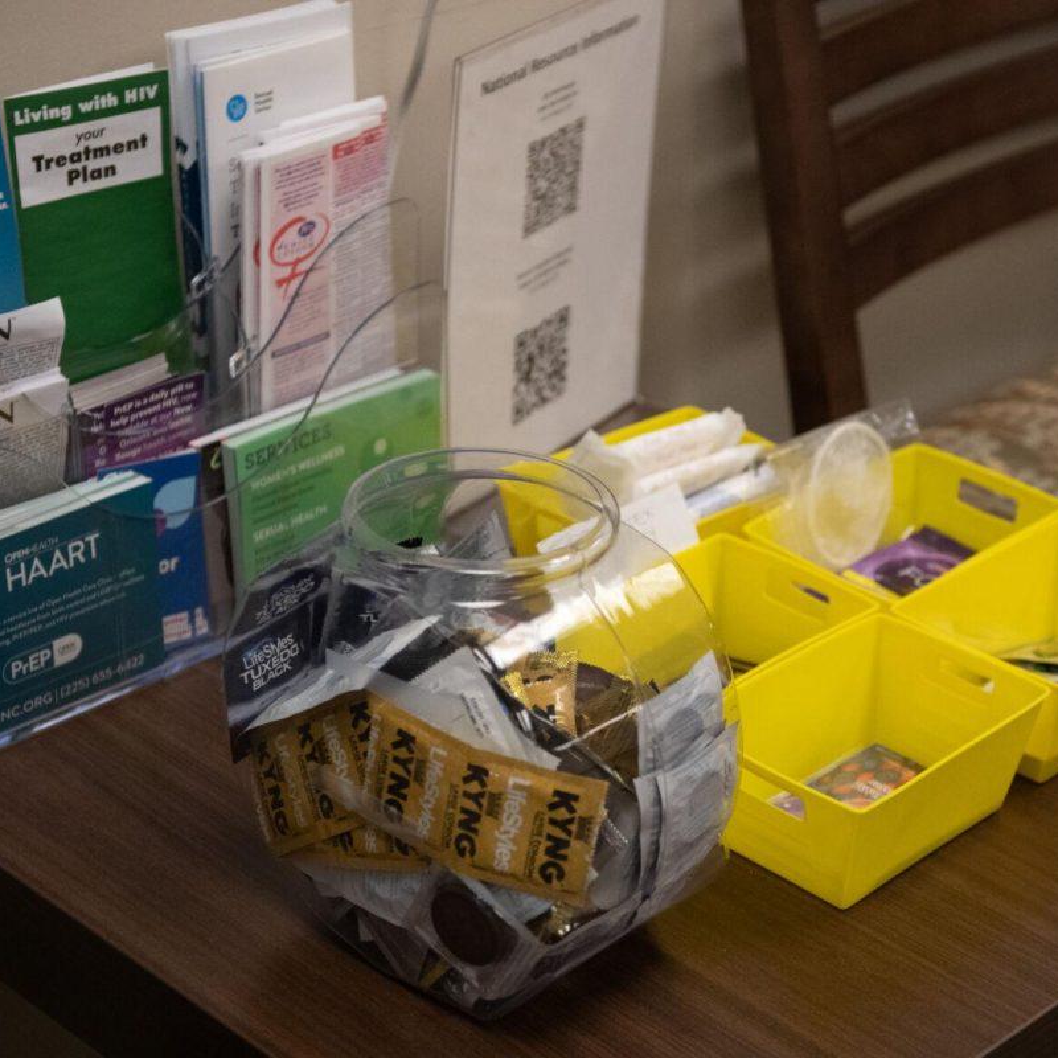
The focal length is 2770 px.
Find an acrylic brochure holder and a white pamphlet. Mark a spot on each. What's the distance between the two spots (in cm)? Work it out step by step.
Acrylic brochure holder: at (68, 497), depth: about 126.8 cm
White pamphlet: at (320, 255), depth: about 136.5 cm
Difference in the image plane: about 16.2 cm
Depth difference = 136.5 - 126.8 = 9.7 cm
Distance = sqrt(difference in the image plane^2 + depth difference^2) = sqrt(16.2^2 + 9.7^2) = 18.9 cm
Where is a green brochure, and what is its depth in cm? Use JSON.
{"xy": [98, 217], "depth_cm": 130.5}
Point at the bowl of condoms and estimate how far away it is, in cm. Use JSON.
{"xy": [480, 725], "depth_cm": 110.7}
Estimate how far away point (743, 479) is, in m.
1.432
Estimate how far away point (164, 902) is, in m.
1.193
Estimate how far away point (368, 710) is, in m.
1.115
